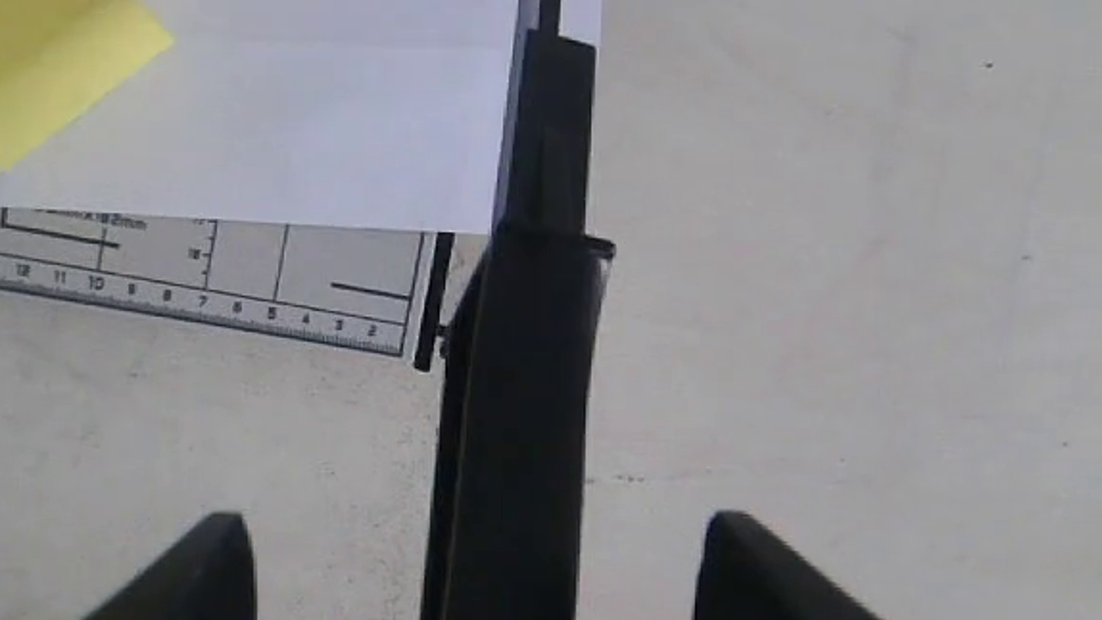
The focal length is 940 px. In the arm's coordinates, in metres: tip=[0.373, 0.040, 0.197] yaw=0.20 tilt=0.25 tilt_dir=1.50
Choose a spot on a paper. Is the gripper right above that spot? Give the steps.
Paper: pixel (8, 25)
Where the gripper would land: (480, 575)
Offset right in the picture: about -0.097 m
Offset up in the picture: about 0.084 m
Picture right, in the arm's axes = (cos(yaw), sin(yaw)) = (cos(0.20), sin(0.20)) = (0.980, 0.199)
Picture up, in the arm's axes = (-sin(yaw), cos(yaw)) = (-0.199, 0.980)
Move = offset right * picture right + offset up * picture up = -0.097 * (0.980, 0.199) + 0.084 * (-0.199, 0.980) = (-0.112, 0.063) m
New position = tip + move = (0.373, 0.040) + (-0.112, 0.063) = (0.261, 0.103) m
Distance to move = sqrt((-0.112)^2 + 0.063^2) = 0.129 m
Lined up (within 0.02 m)? 0.129 >= 0.02, so no
